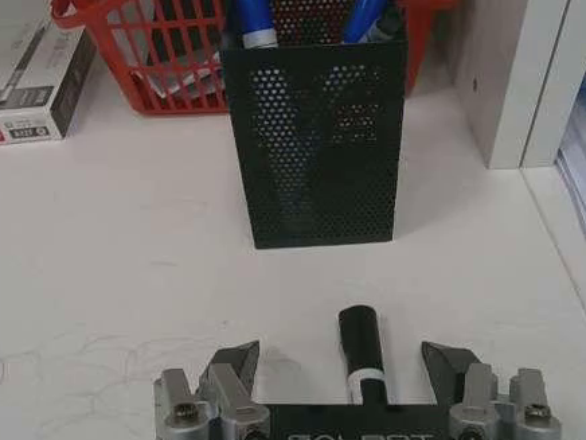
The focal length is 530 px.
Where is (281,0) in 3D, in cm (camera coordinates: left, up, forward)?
(0.5, 10.4, 25.2)

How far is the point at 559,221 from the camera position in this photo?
27.1 centimetres

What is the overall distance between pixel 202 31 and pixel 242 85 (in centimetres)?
12.2

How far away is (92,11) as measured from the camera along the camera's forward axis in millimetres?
300

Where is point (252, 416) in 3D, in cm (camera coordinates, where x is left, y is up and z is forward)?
(1.0, -4.6, 12.3)

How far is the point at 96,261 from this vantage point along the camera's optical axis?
27.7cm

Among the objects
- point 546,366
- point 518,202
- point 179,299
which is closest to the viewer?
point 546,366

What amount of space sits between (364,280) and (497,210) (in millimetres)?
88

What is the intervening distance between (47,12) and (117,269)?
32.7 centimetres

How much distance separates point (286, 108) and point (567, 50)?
14.5 cm

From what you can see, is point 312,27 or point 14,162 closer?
point 312,27

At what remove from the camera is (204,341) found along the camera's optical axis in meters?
0.237

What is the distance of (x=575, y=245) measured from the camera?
0.258 m

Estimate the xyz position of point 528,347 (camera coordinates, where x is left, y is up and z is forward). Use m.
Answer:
(-0.102, -0.055, 0.221)

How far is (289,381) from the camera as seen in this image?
0.720 feet

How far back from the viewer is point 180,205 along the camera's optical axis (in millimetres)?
303

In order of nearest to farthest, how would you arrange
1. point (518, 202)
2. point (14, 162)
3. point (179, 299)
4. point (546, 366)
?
point (546, 366)
point (179, 299)
point (518, 202)
point (14, 162)

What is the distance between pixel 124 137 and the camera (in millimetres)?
355

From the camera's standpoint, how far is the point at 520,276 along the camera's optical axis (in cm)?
24.8

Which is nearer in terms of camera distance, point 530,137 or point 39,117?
point 530,137

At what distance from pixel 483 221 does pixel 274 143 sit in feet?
0.405

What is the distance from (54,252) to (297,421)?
0.201 metres

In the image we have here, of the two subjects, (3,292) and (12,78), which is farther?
(12,78)
